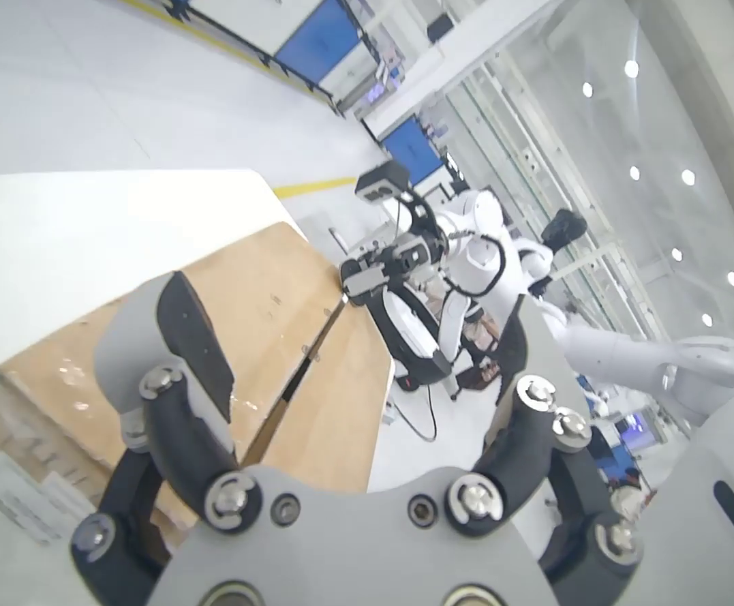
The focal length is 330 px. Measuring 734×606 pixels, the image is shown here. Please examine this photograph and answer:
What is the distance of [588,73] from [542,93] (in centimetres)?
69.2

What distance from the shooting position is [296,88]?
12.753 ft

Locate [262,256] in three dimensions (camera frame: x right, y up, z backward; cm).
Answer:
(-11.0, 4.9, -33.8)

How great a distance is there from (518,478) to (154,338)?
0.089m

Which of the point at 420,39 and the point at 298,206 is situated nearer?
the point at 298,206

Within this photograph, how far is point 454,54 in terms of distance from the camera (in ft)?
15.266

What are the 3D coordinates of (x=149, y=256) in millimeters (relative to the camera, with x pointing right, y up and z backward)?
(-279, 59, -397)

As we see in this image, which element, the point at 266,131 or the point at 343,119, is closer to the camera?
the point at 266,131

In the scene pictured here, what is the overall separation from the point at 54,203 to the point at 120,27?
2.235 meters

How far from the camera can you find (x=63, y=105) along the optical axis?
44.39 inches

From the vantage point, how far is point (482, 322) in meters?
2.574

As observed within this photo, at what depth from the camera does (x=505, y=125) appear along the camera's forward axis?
5599mm

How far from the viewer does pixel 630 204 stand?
17.266 ft

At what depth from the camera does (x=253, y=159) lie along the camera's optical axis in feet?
7.235

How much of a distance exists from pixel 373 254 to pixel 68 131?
4.822 ft

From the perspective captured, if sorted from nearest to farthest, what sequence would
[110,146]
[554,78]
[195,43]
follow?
1. [110,146]
2. [195,43]
3. [554,78]

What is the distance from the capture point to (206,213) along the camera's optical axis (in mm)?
527

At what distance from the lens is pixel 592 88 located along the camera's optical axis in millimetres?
4796

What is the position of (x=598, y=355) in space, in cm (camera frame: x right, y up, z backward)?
(40.4, -9.2, -57.9)

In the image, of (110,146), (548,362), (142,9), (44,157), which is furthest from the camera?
(142,9)

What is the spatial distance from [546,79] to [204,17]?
5.228m

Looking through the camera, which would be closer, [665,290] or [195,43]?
[195,43]

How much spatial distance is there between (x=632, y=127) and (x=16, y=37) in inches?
271.47
